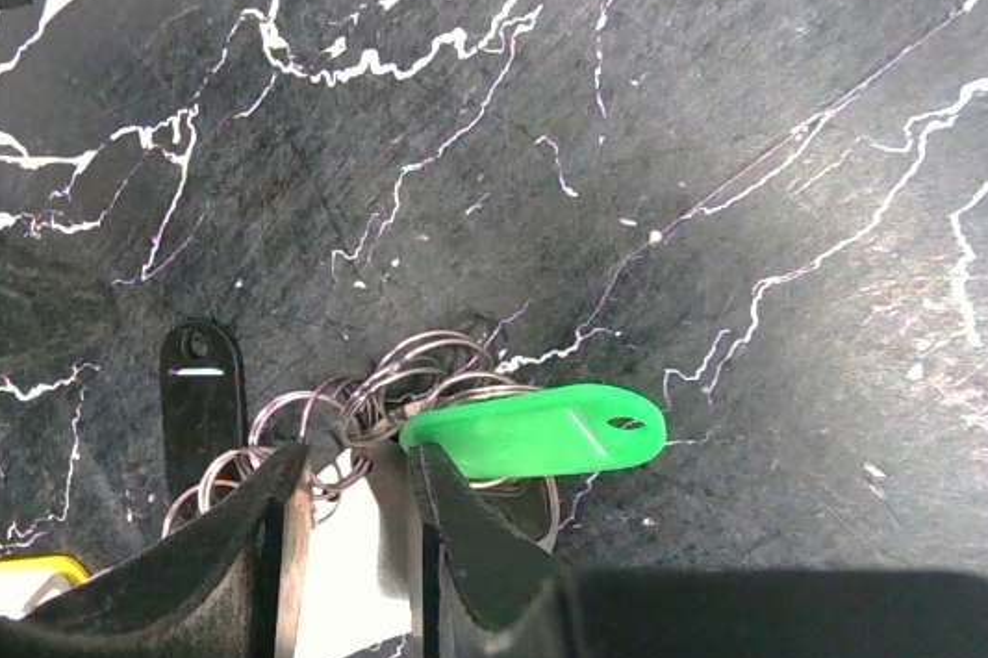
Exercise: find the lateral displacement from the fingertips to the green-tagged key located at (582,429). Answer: 3.9 centimetres right, approximately.
